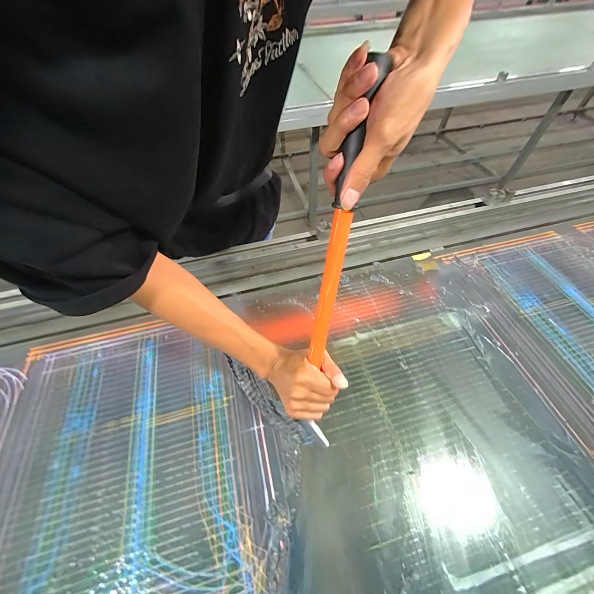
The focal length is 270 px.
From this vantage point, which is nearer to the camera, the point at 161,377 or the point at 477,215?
the point at 161,377

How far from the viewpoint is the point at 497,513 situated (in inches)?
13.91

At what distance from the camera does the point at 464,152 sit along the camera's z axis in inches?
82.19

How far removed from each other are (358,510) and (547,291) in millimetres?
558

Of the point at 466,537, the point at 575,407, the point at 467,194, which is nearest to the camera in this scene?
the point at 466,537

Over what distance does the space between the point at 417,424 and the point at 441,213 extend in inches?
19.80

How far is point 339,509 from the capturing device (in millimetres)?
358

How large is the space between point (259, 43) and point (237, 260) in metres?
0.384

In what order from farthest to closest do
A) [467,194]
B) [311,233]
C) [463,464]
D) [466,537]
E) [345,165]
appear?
[467,194], [311,233], [463,464], [466,537], [345,165]

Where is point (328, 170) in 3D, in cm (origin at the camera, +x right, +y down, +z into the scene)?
(3.0, -12.0, 25.2)

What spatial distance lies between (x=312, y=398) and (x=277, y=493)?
0.151 m

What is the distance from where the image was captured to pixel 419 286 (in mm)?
565

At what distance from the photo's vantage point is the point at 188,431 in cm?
41.4

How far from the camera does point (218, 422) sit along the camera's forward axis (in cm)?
42.0

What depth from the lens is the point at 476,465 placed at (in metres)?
0.386

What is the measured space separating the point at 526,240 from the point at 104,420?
37.37 inches

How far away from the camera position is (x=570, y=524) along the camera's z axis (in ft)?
1.148

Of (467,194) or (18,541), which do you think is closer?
(18,541)

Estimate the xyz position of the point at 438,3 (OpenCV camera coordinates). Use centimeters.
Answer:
(11.6, -24.0, 21.9)

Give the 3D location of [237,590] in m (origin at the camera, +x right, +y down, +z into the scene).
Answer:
(-0.070, 0.346, 0.315)

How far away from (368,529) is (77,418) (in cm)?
46.4

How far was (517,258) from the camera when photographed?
0.610 metres

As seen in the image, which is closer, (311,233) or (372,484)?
(372,484)
